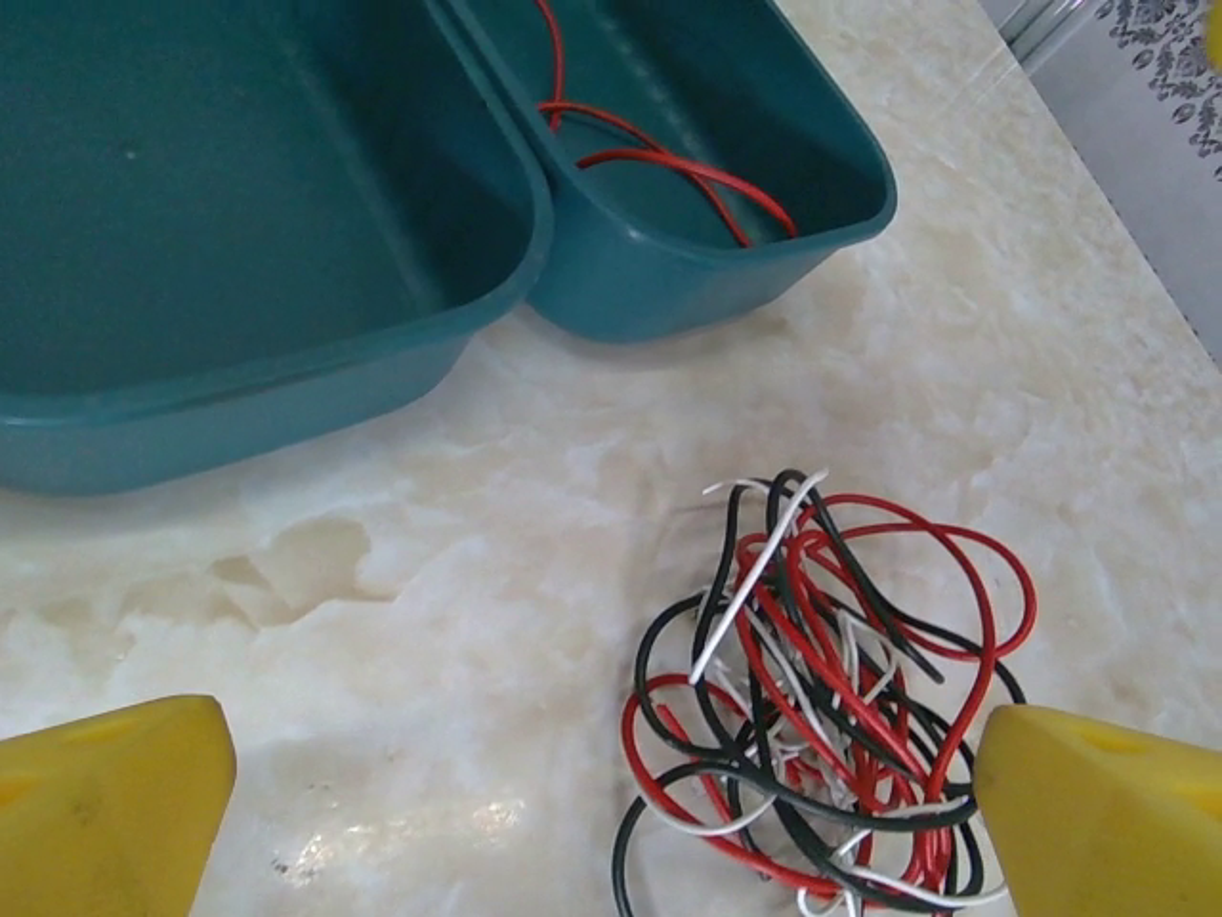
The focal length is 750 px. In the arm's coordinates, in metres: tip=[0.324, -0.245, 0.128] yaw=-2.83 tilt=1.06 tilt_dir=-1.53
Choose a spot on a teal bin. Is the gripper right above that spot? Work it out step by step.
Teal bin: pixel (273, 205)
Spot straight below the gripper: (398, 819)
Error right in the picture ~ -0.069 m
Error up in the picture ~ 0.175 m
Picture right, in the arm's axes = (cos(yaw), sin(yaw)) = (cos(-2.83), sin(-2.83)) = (-0.952, -0.307)
Picture up, in the arm's axes = (-sin(yaw), cos(yaw)) = (0.307, -0.952)
Move = error right * picture right + error up * picture up = -0.069 * (-0.952, -0.307) + 0.175 * (0.307, -0.952) = (0.119, -0.145) m
New position = tip + move = (0.324, -0.245) + (0.119, -0.145) = (0.443, -0.390) m
Distance to move = sqrt(0.119**2 + (-0.145)**2) = 0.188 m
Lined up (within 0.02 m)? 0.188 >= 0.02, so no
